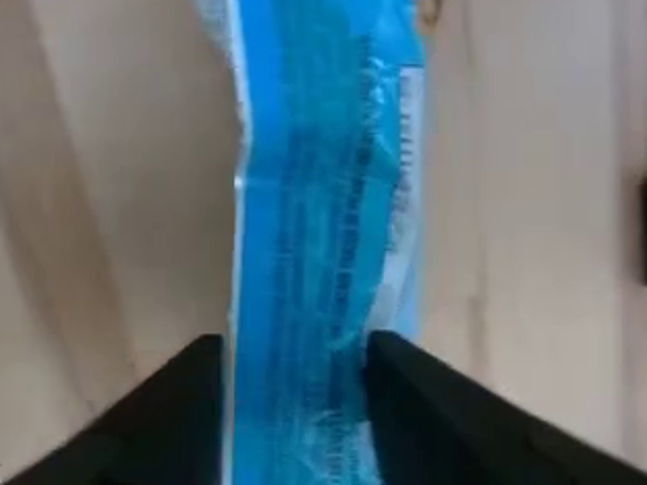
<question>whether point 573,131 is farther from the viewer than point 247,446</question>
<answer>yes</answer>
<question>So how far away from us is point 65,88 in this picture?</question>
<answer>11 centimetres</answer>
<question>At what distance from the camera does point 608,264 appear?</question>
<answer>15 centimetres</answer>
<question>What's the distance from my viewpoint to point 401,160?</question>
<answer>10 centimetres</answer>
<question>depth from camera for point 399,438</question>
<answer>9 centimetres</answer>
